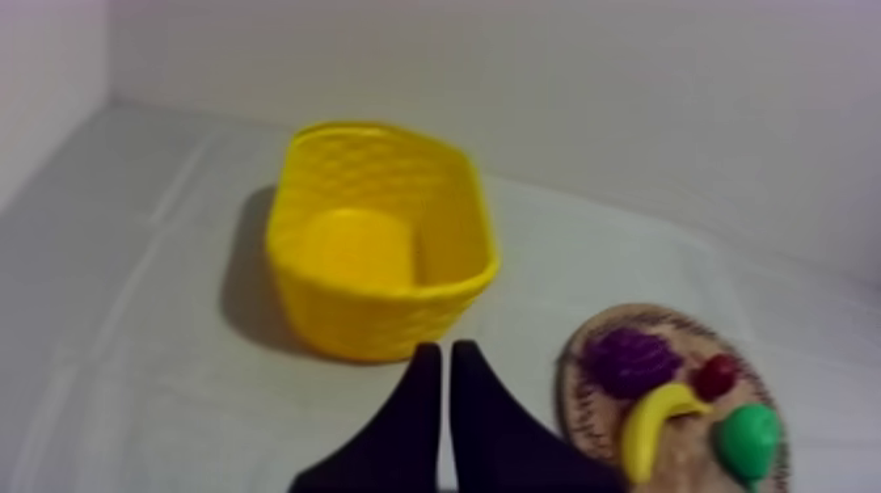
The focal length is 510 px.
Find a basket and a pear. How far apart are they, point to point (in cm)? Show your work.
Basket: pixel (379, 243), depth: about 56.4 cm
Pear: pixel (747, 438), depth: about 43.1 cm
Gap in the image plane: about 43.9 cm
Depth gap = 56.4 - 43.1 = 13.3 cm
Straight-line distance = sqrt(gap in the image plane^2 + depth gap^2) = sqrt(43.9^2 + 13.3^2) = 45.9 cm
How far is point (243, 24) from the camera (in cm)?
58.4
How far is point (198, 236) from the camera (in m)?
0.498
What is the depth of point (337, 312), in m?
0.379
